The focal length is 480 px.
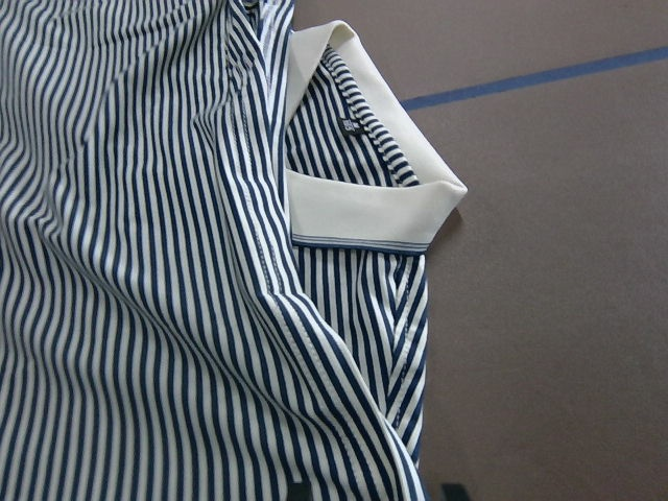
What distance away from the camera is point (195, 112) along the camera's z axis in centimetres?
32.0

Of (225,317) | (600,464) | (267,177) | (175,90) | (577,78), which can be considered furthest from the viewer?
(175,90)

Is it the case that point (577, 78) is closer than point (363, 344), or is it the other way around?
point (363, 344)

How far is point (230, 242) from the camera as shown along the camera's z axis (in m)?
0.248

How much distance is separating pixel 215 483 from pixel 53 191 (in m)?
0.198

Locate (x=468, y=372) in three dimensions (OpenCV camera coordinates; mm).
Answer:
(59, 55, 216)

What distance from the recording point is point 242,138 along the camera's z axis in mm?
275

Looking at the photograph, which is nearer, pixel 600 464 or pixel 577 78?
pixel 600 464

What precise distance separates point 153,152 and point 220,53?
101 mm

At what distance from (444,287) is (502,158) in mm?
90

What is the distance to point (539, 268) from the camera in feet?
0.779

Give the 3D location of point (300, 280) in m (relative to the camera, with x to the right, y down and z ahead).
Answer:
(-0.018, 0.016, 0.248)

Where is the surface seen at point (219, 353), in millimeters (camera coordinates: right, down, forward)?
(-53, 48, 223)

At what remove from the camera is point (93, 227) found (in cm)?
26.9

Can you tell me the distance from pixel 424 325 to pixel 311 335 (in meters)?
0.055

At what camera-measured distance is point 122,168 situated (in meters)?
0.295

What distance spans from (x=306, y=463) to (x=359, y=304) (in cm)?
7.4

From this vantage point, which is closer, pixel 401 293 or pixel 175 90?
pixel 401 293

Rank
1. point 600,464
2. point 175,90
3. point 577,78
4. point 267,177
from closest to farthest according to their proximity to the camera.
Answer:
point 600,464, point 267,177, point 577,78, point 175,90

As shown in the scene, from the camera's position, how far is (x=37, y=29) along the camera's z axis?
1.255 ft

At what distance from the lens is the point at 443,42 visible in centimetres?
33.3

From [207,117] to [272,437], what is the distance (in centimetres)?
19.4

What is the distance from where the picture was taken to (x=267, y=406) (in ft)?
0.707
